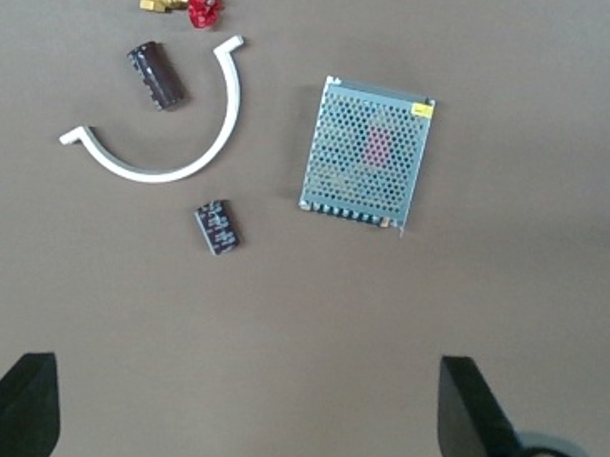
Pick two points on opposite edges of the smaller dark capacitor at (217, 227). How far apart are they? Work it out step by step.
Physical size: about 5.2 cm
Opposite edges: (209, 202), (226, 252)
Size in the image = sqrt((226 - 209)^2 + (252 - 202)^2) = 53 px
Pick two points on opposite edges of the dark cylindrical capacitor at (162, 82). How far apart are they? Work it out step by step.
Physical size: about 6.4 cm
Opposite edges: (142, 45), (175, 107)
Size in the image = sqrt((175 - 142)^2 + (107 - 45)^2) = 70 px
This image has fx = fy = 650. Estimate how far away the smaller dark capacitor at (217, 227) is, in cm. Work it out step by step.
Distance = focal length * physical size / size in the image = 650 * 5.2 / 53 = 63.8 cm
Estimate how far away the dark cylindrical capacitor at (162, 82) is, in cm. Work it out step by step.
Distance = focal length * physical size / size in the image = 650 * 6.4 / 70 = 59.4 cm
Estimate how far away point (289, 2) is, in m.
0.610
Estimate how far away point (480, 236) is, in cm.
63.3
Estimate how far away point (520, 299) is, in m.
0.640
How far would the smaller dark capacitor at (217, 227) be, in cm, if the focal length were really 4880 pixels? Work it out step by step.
Distance = focal length * physical size / size in the image = 4880 * 5.2 / 53 = 478.8 cm
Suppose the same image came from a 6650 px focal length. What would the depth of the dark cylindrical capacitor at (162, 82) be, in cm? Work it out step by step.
Distance = focal length * physical size / size in the image = 6650 * 6.4 / 70 = 608.0 cm
